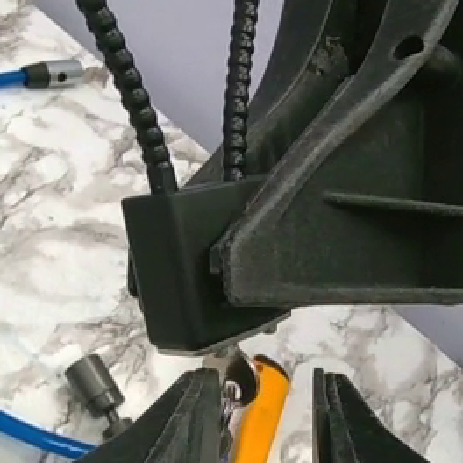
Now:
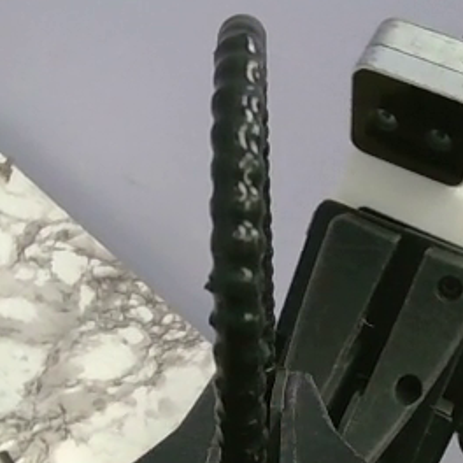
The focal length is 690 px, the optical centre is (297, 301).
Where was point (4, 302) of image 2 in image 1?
[101, 207]
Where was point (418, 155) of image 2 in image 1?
moved
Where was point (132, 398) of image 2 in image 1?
hidden
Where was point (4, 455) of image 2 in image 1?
[95, 359]
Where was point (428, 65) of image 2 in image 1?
moved
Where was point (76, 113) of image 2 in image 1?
[168, 7]
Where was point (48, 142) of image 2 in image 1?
[143, 43]
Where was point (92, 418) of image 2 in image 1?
hidden
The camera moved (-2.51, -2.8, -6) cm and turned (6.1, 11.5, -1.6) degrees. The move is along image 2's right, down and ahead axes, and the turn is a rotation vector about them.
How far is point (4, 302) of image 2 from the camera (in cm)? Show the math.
Same point in image 1: (101, 207)
Lens distortion: small
With the camera's turn undone = (101, 207) rotated by (-6.1, -11.5, 1.6) degrees = (-55, 269)
Shift in x = -55 - 4 = -59 px
Pixels from centre = -55 - 297 = -352 px
Depth = (focal length * move right - pixels from centre * move ahead) / shift = (690 * (-2.51) - (-352) * (-6)) / (-59) = (-1731.9 - 2112) / (-59) = -3843.9 / (-59) = 65.2 cm
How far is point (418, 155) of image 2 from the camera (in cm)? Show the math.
Same point in image 1: it moved, so can't triangulate
Estimated depth ~ 21.9 cm
